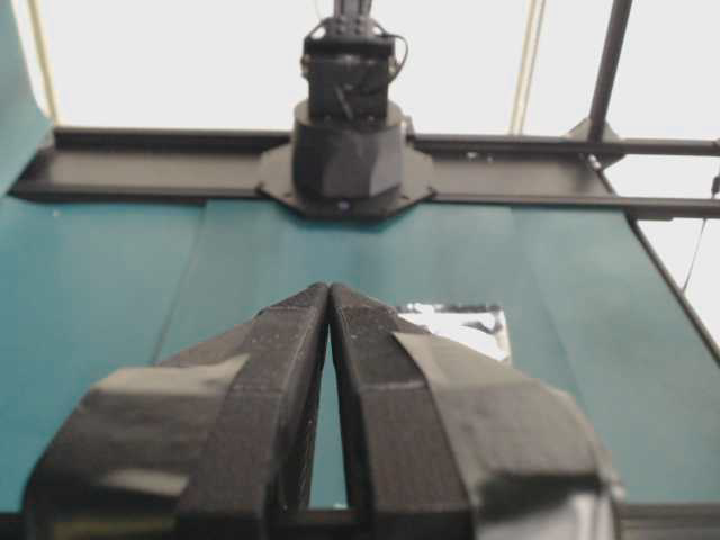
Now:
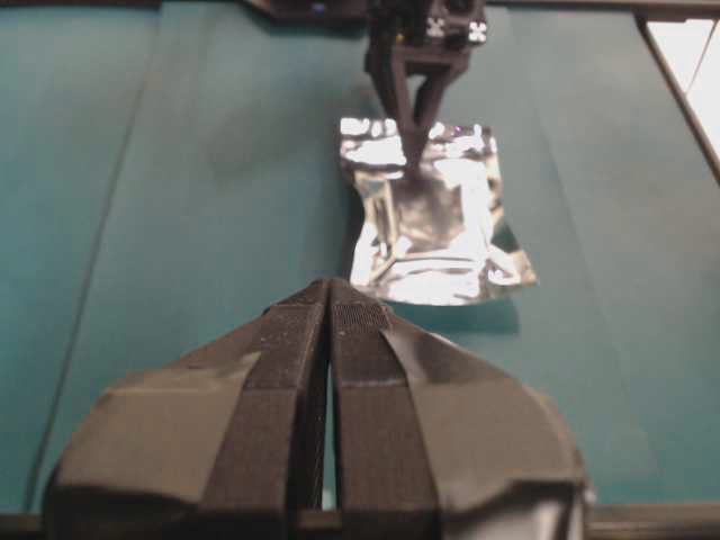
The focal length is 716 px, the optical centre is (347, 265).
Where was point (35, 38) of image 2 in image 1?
[96, 227]
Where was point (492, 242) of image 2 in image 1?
hidden
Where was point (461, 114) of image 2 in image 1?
[472, 293]
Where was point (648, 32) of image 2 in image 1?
[638, 228]
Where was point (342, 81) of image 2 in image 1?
[365, 265]
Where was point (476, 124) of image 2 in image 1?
[487, 302]
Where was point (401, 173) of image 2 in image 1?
hidden
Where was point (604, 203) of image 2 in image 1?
[606, 370]
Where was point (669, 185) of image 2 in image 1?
[666, 356]
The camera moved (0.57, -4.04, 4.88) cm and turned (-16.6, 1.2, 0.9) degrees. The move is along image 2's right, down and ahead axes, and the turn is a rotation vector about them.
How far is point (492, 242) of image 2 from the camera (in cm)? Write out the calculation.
Match in image 1: hidden, so can't triangulate
Depth by eye ~ 48.0 cm
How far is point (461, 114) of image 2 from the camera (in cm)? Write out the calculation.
Match in image 1: (472, 293)
Lens distortion: small
Without the rotation = (472, 293) rotated by (16.6, -1.2, -0.9) degrees = (459, 80)
Shift in y = 80 - 114 = -34 px
Pixels from centre = 80 - 265 = -185 px
Depth = (focal length * move down - pixels from centre * move ahead) / shift = (716 * (-4.04) - (-185) * 4.88) / (-34) = (-2892.64 - (-902.8)) / (-34) = -1989.84 / (-34) = 58.5 cm
